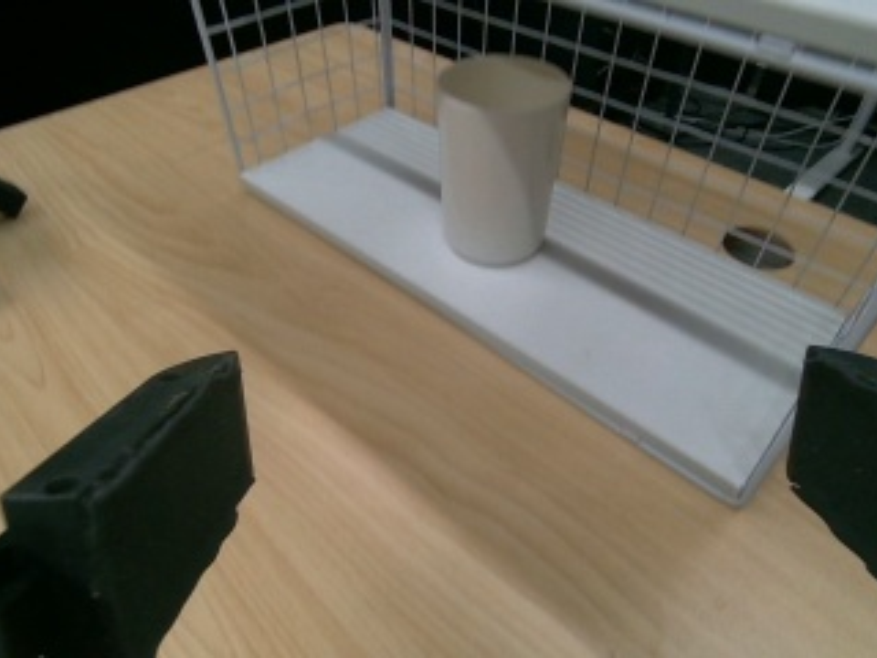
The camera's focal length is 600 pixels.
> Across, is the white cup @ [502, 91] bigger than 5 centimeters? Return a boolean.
True
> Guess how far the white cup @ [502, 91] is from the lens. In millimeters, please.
Its depth is about 345 millimeters.
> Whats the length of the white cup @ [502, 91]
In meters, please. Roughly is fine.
0.12 meters or so.
